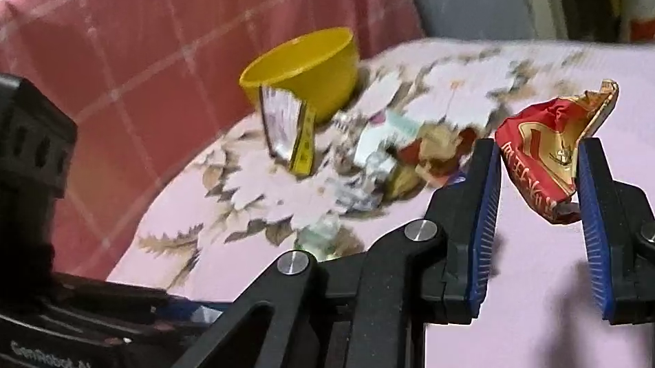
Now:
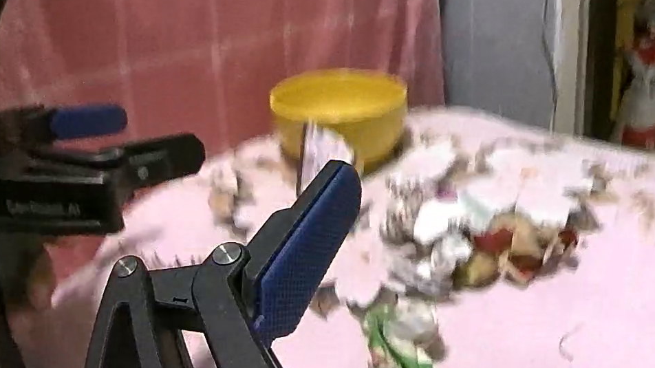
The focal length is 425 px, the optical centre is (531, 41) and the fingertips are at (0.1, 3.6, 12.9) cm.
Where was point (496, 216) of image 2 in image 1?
[422, 129]
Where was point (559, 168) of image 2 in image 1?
[487, 73]
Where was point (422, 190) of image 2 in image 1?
[371, 122]
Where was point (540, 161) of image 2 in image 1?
[470, 71]
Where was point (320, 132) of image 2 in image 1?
[274, 95]
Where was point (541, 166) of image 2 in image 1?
[469, 75]
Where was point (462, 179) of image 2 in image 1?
[404, 103]
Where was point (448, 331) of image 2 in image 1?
[369, 237]
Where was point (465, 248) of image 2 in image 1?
[388, 163]
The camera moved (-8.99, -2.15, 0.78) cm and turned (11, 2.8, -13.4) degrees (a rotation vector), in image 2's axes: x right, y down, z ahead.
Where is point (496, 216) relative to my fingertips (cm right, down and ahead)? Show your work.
Match in image 1: (422, 129)
Lens distortion: small
Corrected for the turn = (422, 129) rotated by (-11, -2.8, 13.4) degrees = (364, 187)
Disparity in x = 364 − 496 = -132 px
Pixels from centre = 364 − 531 = -167 px
Depth = (focal length × move right − pixels from centre × move ahead) / disparity = (425 × (-8.99) − (-167) × 0.78) / (-132) = (-3820.75 − (-130.26)) / (-132) = -3690.49 / (-132) = 28.0 cm
Right of the camera ≈ -2.5 cm
Down from the camera ≈ 12.3 cm
From the fingertips = (right, down, depth) − fingertips = (-2.5, 12.3, 28.0) − (0.1, 3.6, 12.9) = (-2.6, 8.7, 15.1) cm
Would closing now pinch that exact spot? no
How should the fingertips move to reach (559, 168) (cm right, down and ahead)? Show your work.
Match in image 1: (487, 73)
Lens distortion: small
Corrected for the turn = (487, 73) rotated by (-11, -2.8, 13.4) degrees = (448, 143)
Disparity in x = 448 − 559 = -111 px
Pixels from centre = 448 − 531 = -83 px
Depth = (focal length × move right − pixels from centre × move ahead) / disparity = (425 × (-8.99) − (-83) × 0.78) / (-111) = (-3820.75 − (-64.74)) / (-111) = -3756.01 / (-111) = 33.8 cm
Right of the camera ≈ 2.3 cm
Down from the camera ≈ 10.4 cm
From the fingertips = (right, down, depth) − fingertips = (2.3, 10.4, 33.8) − (0.1, 3.6, 12.9) = (2.2, 6.8, 20.9) cm
Would closing now pinch that exact spot? no
